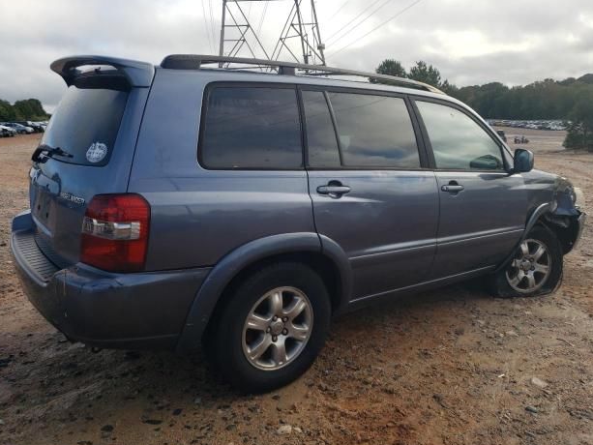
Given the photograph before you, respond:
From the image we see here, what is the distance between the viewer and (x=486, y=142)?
165 inches

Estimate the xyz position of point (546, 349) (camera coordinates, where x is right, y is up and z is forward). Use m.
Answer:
(1.73, -0.88, 3.51)

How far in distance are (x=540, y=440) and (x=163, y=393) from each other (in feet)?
6.64

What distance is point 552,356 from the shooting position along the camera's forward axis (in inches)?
134

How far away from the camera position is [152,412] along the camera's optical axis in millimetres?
2729

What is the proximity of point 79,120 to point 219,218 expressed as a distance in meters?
1.04

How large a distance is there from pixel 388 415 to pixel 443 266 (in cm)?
137

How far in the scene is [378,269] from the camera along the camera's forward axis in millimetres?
3272

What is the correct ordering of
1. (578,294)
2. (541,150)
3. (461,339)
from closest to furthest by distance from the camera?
(461,339), (578,294), (541,150)

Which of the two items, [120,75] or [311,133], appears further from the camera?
[311,133]

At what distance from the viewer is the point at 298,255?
290cm

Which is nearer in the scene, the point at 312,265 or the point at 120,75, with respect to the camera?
the point at 120,75

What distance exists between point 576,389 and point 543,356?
0.42 m

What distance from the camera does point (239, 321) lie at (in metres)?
2.65

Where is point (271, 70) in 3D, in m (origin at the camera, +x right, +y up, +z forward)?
(-0.16, 0.96, 3.19)

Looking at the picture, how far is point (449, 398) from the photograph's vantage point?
114 inches

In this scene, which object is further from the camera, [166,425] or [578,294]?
[578,294]

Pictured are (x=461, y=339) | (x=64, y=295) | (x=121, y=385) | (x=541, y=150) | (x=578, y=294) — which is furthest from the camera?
(x=541, y=150)

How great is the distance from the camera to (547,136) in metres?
56.2

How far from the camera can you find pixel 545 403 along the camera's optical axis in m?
2.85

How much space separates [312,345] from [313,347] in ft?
0.05

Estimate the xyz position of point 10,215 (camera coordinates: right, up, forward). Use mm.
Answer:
(-4748, 120, 8384)

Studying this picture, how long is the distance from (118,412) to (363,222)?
1745 millimetres
